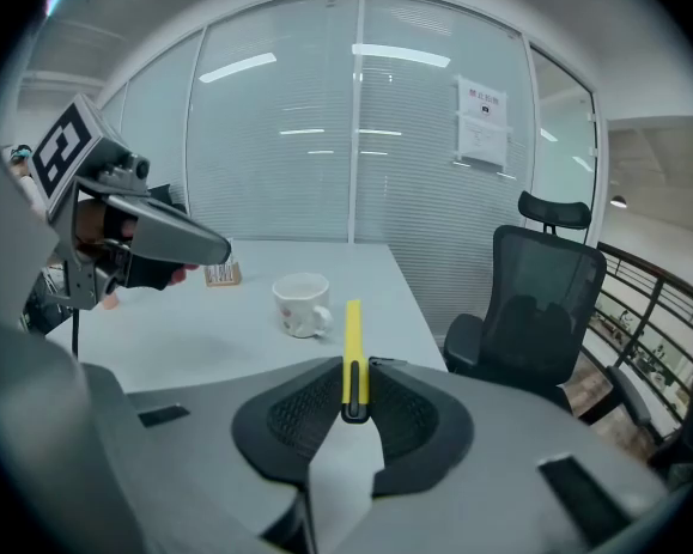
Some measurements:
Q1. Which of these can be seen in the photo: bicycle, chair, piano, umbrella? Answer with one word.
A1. Chair

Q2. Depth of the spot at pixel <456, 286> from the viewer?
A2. 1.058 metres

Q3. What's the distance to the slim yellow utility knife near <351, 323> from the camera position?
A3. 0.142 metres

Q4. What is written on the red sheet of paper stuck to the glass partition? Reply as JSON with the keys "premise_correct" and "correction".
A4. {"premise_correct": false, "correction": "The paper stuck to the glass is white, not red."}

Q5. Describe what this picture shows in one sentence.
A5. A gripper holds a slim yellow and black object over a white table with a mug on it, in an office with frosted glass partitions and a black mesh chair.

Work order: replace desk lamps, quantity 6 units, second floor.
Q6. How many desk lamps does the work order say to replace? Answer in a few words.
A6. 6 units

